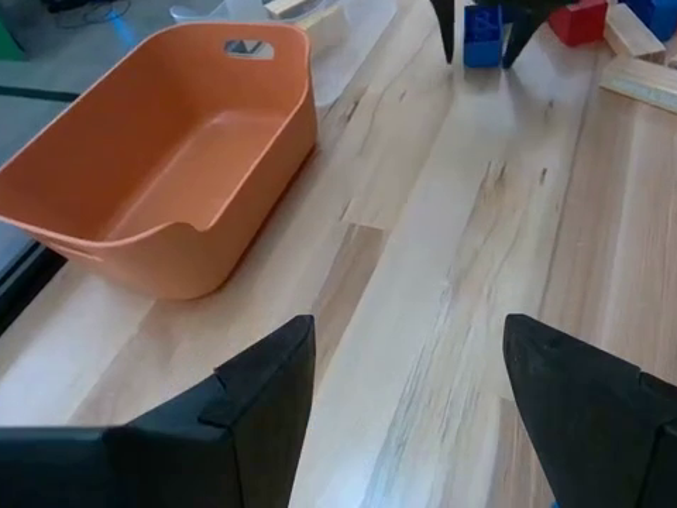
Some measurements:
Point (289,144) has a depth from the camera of 322 mm.
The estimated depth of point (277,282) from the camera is 293 mm.
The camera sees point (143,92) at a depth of 362 mm.
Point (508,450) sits 205 mm from the camera.
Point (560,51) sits 369 mm from the camera.
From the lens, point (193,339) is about 283 mm away.
